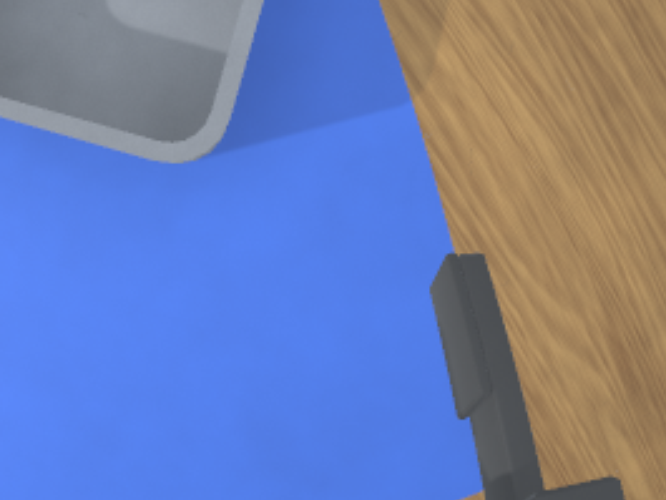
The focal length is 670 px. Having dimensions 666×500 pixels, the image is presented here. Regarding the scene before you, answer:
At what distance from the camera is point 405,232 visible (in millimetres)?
259

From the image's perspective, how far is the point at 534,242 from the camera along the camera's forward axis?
10.66 inches

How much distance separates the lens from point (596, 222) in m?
0.28

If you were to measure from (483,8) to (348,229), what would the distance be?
105mm

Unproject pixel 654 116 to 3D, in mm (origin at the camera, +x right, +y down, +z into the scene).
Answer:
(147, -55, 275)

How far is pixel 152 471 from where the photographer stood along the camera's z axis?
0.834 ft

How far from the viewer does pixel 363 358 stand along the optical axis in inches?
10.35

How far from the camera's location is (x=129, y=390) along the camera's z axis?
0.815 ft

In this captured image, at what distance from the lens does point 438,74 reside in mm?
255

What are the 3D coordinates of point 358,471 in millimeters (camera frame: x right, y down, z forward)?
(12, 92, 269)

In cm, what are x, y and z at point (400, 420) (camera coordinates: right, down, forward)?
(2.9, 7.0, 27.0)

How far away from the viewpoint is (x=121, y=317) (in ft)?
0.80

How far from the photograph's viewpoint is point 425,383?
0.884ft
